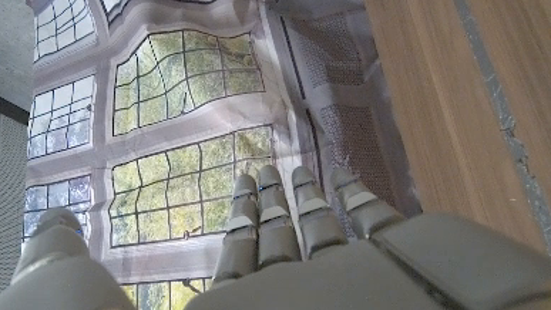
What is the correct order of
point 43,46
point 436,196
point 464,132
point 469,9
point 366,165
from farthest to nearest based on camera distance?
point 43,46 > point 366,165 > point 436,196 > point 464,132 > point 469,9

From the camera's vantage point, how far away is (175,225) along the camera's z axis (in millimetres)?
539

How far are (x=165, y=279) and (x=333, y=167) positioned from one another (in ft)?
1.096

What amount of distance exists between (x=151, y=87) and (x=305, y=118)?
0.324 metres

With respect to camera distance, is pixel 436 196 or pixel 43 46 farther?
pixel 43 46

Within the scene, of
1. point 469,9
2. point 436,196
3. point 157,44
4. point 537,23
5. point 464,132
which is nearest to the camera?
point 537,23

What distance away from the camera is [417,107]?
1.623ft

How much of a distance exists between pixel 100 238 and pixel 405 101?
23.20 inches

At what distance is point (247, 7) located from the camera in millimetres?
702

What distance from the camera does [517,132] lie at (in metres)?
0.294

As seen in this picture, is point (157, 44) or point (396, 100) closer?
point (396, 100)

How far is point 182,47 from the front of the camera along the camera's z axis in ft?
2.005

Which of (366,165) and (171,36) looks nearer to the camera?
(366,165)

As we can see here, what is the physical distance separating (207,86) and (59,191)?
0.419m

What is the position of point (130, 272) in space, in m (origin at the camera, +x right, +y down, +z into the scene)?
(-0.269, 0.200, 0.537)

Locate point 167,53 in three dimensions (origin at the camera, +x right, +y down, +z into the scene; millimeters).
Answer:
(-212, -181, 610)

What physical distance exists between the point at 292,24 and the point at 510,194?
0.468 meters

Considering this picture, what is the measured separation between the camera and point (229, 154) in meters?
0.548

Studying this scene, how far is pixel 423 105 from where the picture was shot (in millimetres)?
470

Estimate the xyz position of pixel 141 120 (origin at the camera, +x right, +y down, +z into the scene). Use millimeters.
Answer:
(-276, -66, 626)

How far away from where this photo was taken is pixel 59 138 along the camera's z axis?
674 millimetres

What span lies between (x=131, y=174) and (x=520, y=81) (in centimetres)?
57.5

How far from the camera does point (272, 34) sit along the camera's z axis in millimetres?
656
